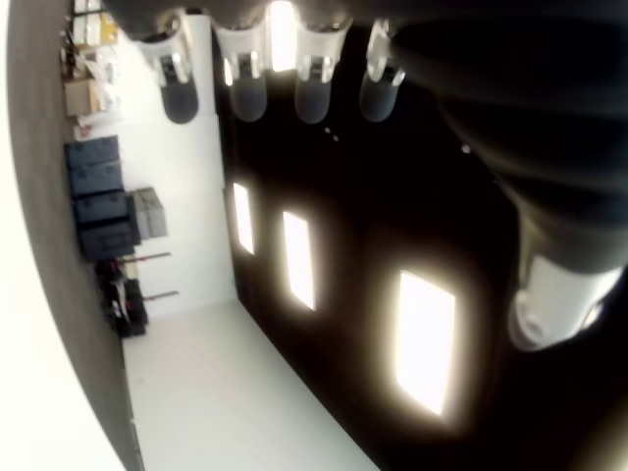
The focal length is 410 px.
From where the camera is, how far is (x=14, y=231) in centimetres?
38.9

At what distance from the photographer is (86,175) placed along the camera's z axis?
4.897 meters

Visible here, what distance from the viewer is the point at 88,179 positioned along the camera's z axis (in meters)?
4.917
